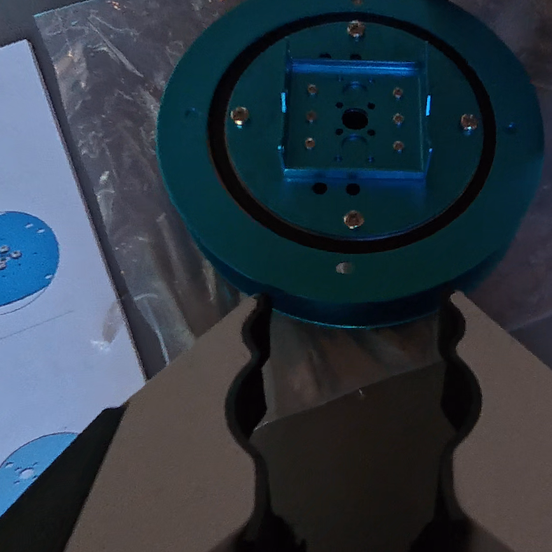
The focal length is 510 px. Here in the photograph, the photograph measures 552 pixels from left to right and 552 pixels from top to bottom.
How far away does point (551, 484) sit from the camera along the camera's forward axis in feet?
0.22

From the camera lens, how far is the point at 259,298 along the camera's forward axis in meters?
0.13

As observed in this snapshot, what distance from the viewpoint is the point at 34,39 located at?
0.22 m

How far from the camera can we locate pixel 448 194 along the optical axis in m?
0.15

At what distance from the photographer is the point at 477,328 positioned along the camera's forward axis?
109 millimetres

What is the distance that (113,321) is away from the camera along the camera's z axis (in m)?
0.17

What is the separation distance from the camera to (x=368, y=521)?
13.4 cm

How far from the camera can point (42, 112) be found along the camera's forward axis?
208 mm

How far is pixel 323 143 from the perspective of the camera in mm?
164
